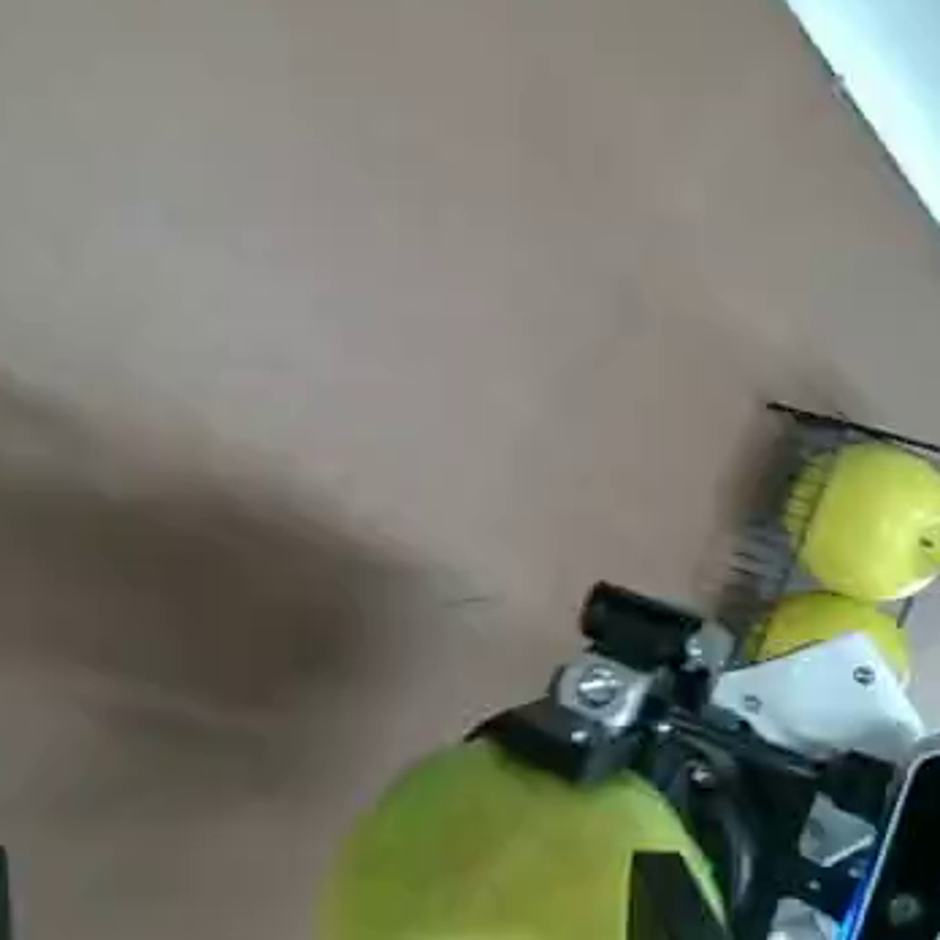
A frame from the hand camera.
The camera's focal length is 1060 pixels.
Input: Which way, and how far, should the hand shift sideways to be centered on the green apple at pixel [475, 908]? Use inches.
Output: right: 1.1
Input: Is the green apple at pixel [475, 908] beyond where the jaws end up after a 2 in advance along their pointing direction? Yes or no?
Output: Yes
